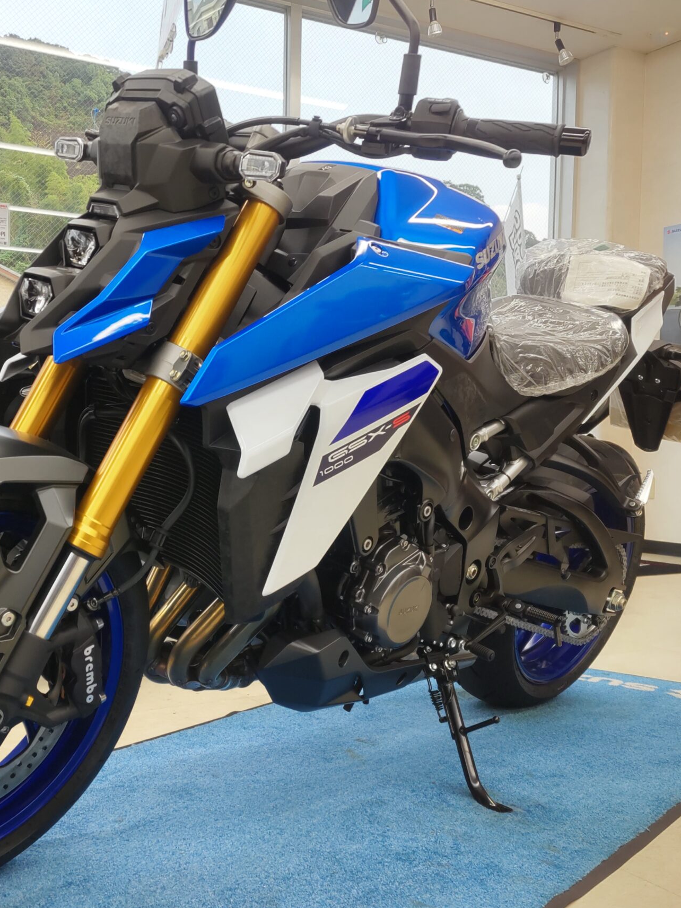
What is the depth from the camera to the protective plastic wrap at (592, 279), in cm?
206.2
